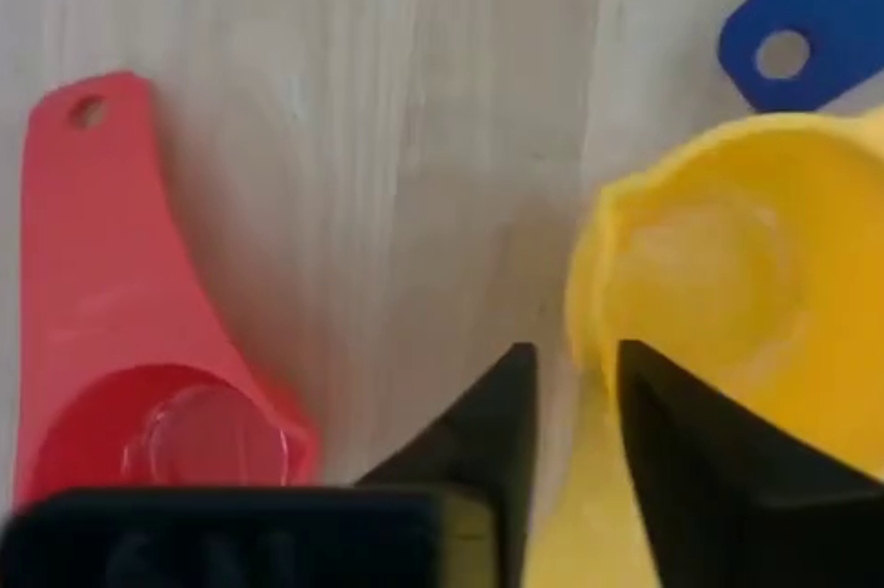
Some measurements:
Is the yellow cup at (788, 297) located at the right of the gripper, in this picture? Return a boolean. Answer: true
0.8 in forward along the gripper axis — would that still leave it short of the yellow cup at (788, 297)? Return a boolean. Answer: true
